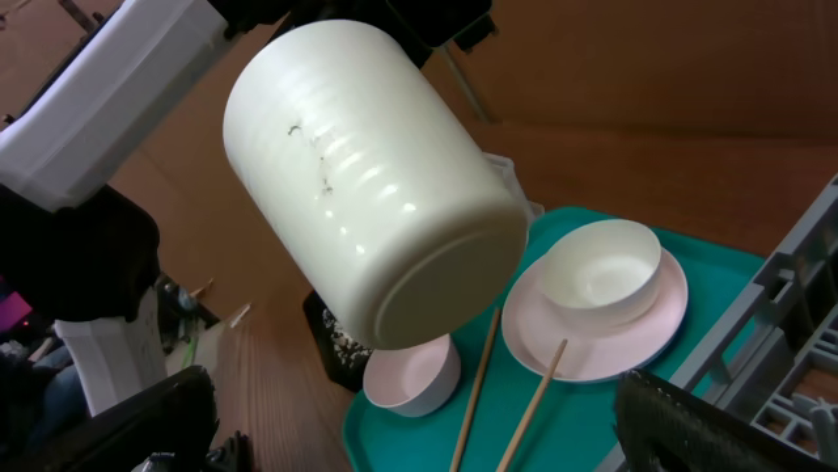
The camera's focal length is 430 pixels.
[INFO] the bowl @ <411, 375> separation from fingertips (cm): 44
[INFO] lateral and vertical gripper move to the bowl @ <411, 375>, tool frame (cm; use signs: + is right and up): -1, -30
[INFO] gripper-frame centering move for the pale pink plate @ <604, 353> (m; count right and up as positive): 0.18, -0.20
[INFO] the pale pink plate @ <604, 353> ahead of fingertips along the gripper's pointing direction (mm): 244
